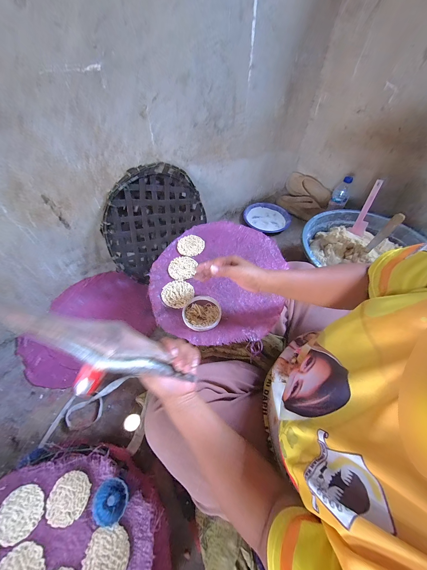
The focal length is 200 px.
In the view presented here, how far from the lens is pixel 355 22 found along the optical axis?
0.673 metres

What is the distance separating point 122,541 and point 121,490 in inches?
2.63

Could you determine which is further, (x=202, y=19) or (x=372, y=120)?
(x=372, y=120)

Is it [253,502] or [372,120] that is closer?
[253,502]

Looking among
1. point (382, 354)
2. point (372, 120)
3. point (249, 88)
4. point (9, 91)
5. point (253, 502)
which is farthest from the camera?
point (372, 120)

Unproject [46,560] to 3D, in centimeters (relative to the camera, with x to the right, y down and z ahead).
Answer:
(-28.5, 47.0, 34.8)

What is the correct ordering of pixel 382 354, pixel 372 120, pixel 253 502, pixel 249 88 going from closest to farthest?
pixel 382 354 < pixel 253 502 < pixel 249 88 < pixel 372 120

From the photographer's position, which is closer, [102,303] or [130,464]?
[130,464]

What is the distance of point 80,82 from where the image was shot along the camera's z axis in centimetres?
40.4

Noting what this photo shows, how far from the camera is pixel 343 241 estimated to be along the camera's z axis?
0.704 metres

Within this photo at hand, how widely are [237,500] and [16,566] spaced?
0.406 meters

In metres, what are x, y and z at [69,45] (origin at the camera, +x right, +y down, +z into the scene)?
(-0.261, -0.433, 0.370)

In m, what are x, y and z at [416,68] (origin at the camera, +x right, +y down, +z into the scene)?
(0.649, -0.691, 0.652)

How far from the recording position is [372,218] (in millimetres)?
747

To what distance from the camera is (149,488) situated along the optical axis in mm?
409

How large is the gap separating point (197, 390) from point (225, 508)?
15.6 cm

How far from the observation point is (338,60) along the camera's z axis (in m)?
0.754

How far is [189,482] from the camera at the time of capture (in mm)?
348

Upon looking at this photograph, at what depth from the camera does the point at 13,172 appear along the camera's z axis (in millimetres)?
419

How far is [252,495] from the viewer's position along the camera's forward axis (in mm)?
276

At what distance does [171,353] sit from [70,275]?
0.511 meters

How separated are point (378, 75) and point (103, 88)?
920mm

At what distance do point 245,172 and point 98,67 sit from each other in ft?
2.013
